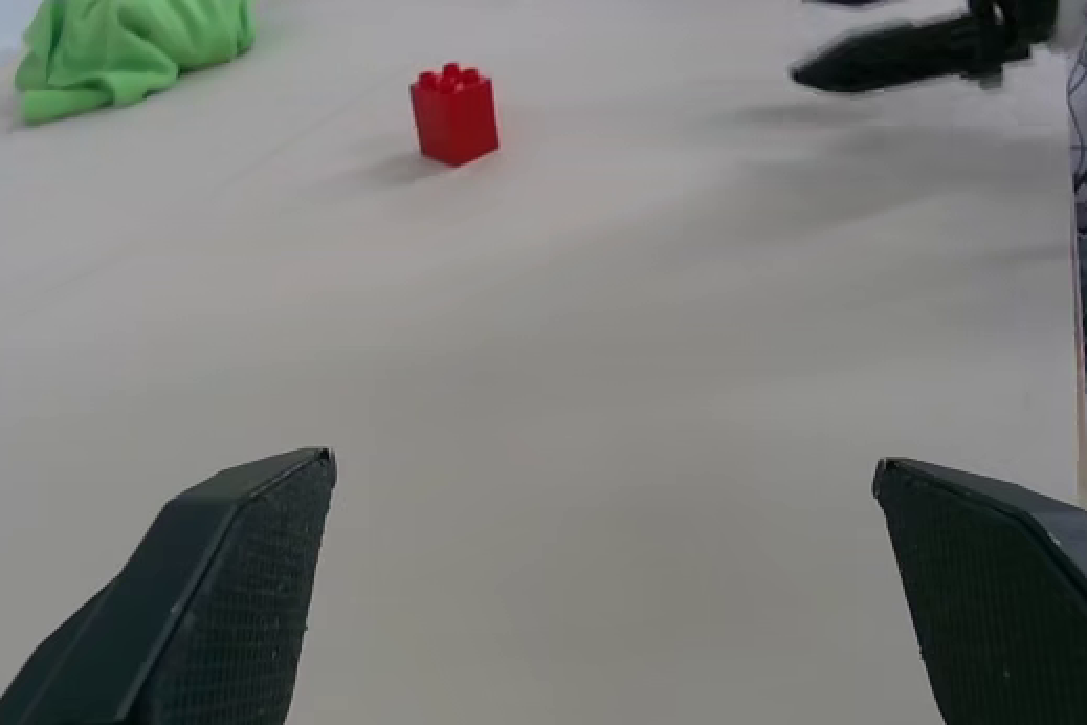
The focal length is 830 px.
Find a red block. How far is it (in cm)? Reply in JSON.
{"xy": [453, 101], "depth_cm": 43.3}
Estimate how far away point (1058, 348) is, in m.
0.27
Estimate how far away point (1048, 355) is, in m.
0.27
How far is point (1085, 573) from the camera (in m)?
0.07
